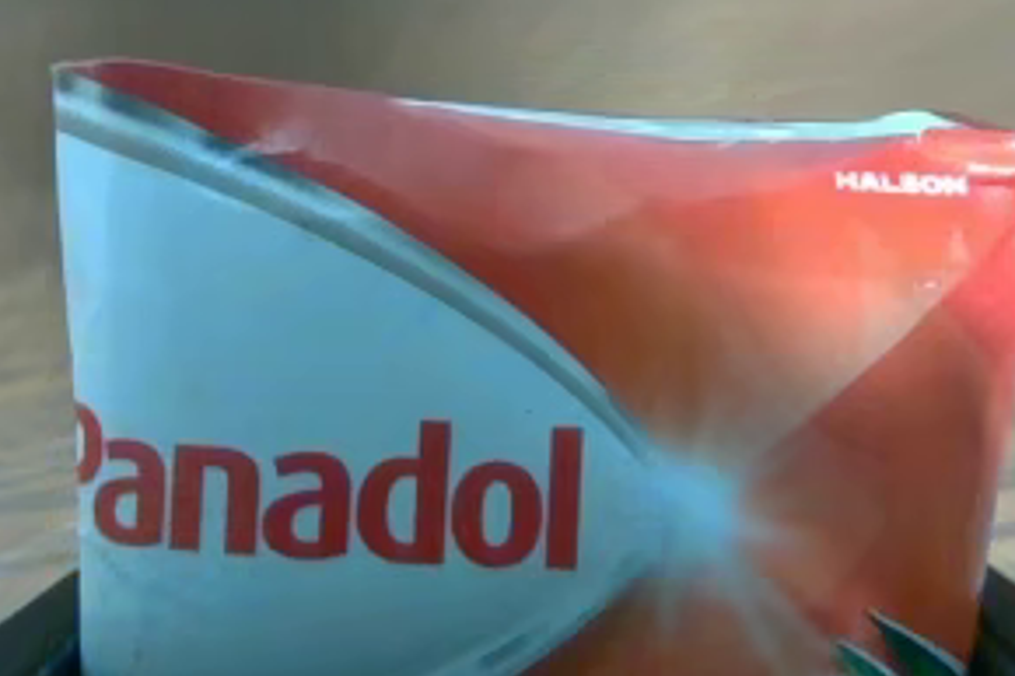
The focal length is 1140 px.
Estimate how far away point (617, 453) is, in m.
0.070
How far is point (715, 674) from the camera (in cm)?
7.1
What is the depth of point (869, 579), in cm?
7.3
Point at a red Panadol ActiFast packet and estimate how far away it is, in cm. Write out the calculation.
Position in the image: (544, 376)
Edge pixels: (81, 444), (997, 456)
Size in pixels = √((997 - 81)² + (456 - 444)²) = 916 px
True size ≈ 5.9 cm
Distance = focal length × true size / size in pixels = 1140 × 5.9 / 916 = 7.3 cm
